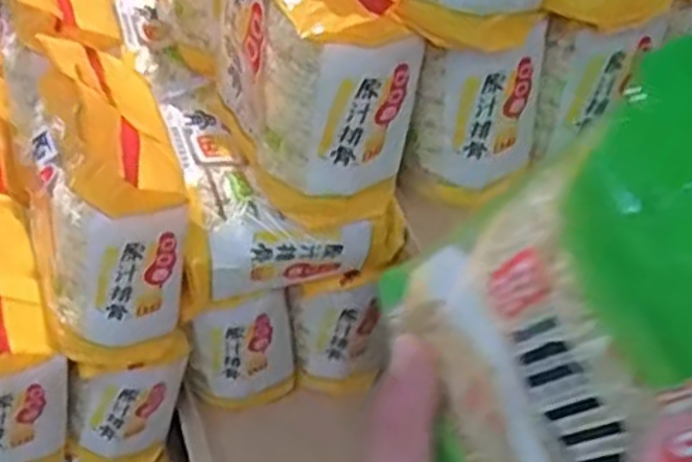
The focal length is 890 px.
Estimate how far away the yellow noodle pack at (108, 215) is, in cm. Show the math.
Endpoints: (71, 39), (123, 352)
Physical span: about 25.3 cm
Span in the image = sqrt((123 - 71)^2 + (352 - 39)^2) = 317 px
Depth = focal length * physical span / span in the image = 890 * 25.3 / 317 = 71.0 cm
